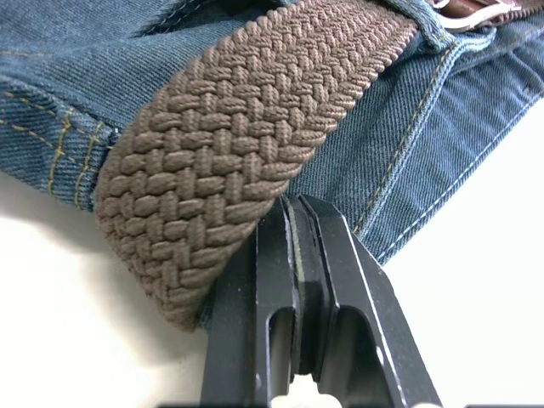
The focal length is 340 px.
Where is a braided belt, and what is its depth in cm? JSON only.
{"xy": [247, 136], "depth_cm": 6.5}
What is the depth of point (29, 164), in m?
0.081
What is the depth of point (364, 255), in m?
0.065
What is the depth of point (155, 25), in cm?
10.3
